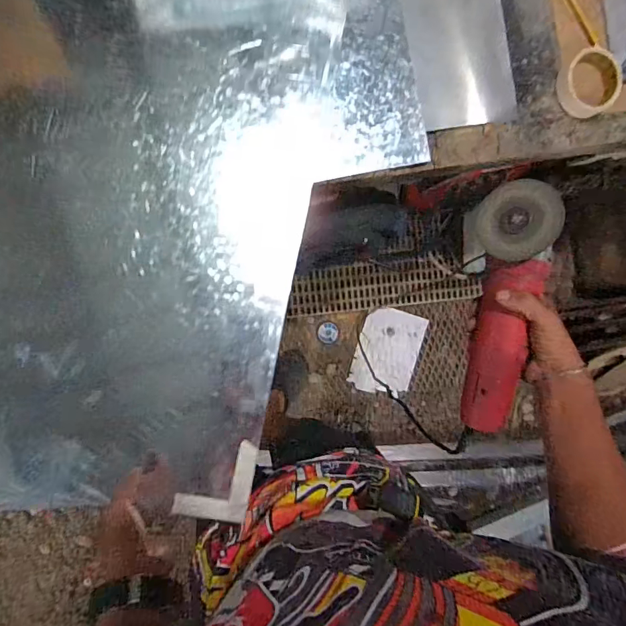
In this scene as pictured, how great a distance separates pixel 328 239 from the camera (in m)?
1.410

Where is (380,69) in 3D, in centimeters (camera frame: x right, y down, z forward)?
(9.4, -34.1, 62.4)

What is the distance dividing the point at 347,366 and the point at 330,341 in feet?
0.333

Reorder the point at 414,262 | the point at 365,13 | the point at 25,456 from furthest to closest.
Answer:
the point at 414,262
the point at 365,13
the point at 25,456

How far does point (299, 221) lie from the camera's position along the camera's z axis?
0.616 m

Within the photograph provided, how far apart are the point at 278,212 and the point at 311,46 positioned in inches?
9.04

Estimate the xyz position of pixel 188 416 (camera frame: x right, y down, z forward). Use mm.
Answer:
(-166, 138, 595)

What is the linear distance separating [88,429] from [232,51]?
20.84 inches

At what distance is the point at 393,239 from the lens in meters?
1.427

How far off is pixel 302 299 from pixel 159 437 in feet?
3.009

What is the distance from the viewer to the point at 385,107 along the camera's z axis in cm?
62.8

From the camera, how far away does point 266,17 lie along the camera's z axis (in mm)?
595

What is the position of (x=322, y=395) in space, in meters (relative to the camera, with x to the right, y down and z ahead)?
(0.032, 0.276, 1.490)

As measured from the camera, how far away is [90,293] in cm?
57.6

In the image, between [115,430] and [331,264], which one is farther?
[331,264]

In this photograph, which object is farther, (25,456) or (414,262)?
(414,262)

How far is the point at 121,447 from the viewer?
578 mm

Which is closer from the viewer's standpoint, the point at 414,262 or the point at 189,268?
the point at 189,268

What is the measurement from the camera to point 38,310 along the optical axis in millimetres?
557

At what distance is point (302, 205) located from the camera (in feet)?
2.023

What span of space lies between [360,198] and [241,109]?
81.9 cm

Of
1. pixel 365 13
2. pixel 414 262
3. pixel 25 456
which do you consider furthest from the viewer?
pixel 414 262

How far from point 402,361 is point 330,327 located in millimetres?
270
